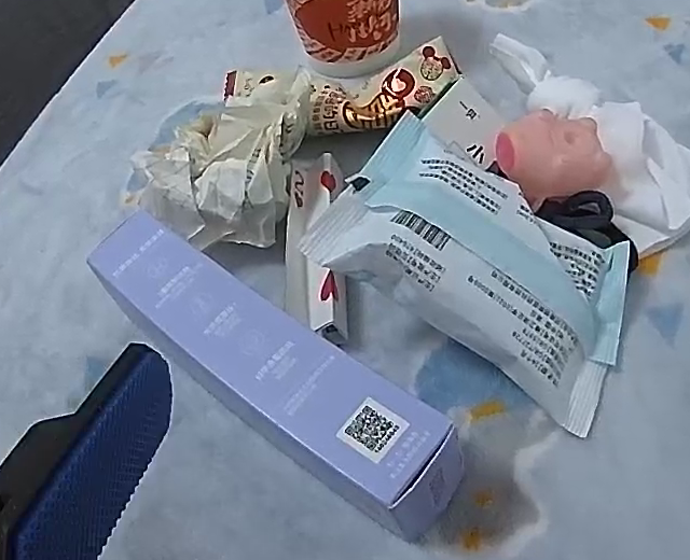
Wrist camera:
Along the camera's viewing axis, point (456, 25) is 35.7 cm out.
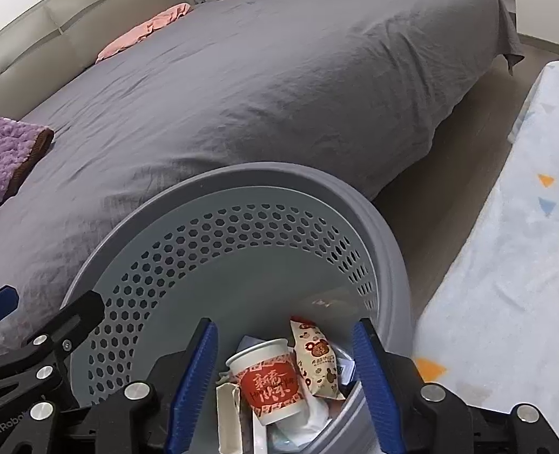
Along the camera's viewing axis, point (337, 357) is 35.4 cm out.
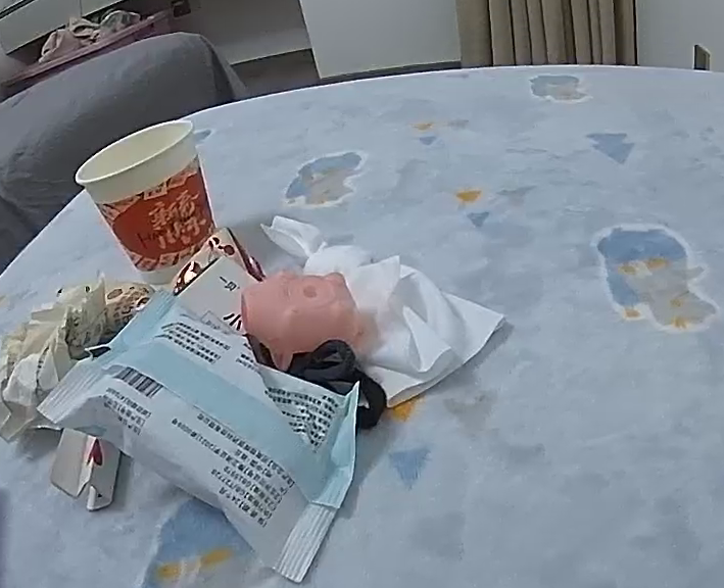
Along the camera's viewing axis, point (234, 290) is 27.4 cm out.
